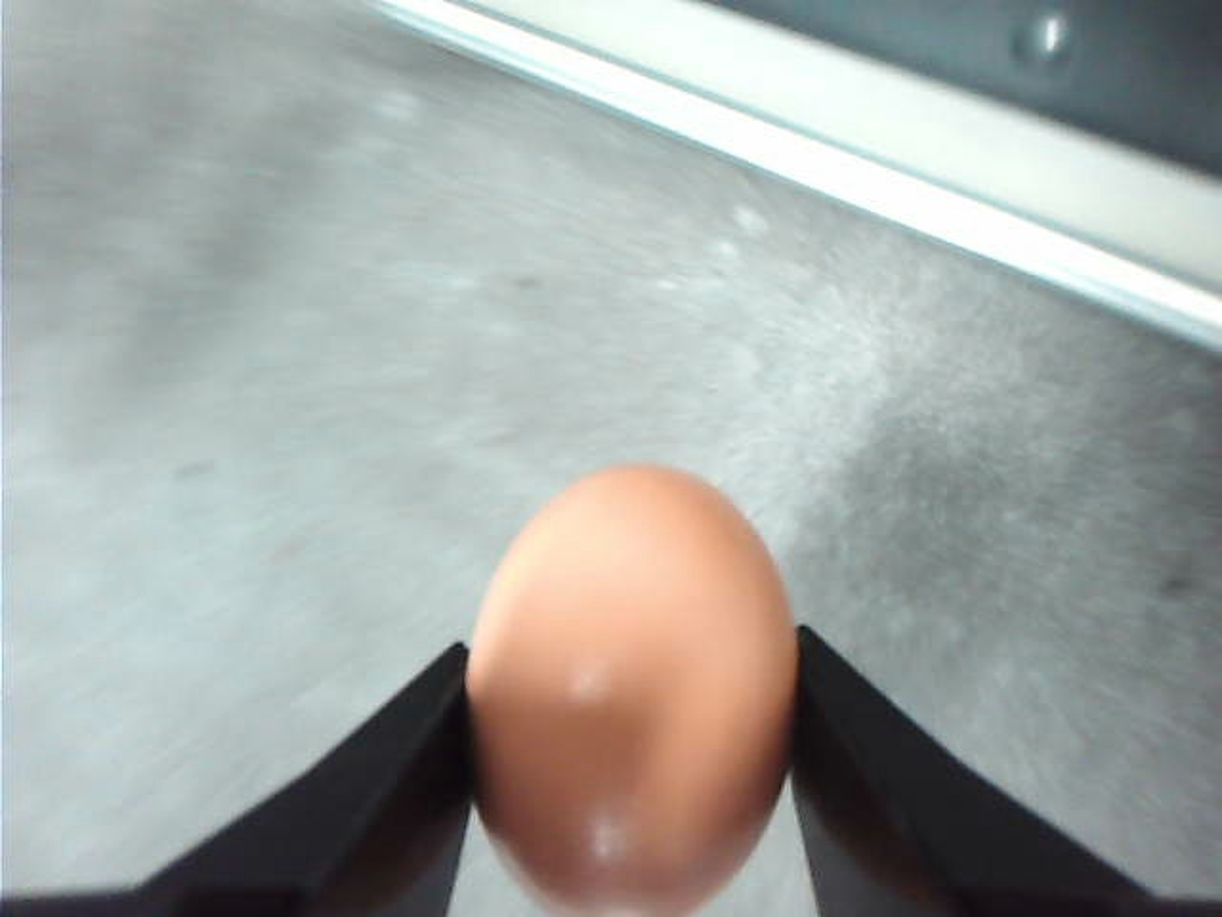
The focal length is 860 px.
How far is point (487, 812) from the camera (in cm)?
10.1
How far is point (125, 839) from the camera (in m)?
0.25
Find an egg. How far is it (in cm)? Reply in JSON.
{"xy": [634, 660], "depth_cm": 9.9}
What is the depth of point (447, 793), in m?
0.10
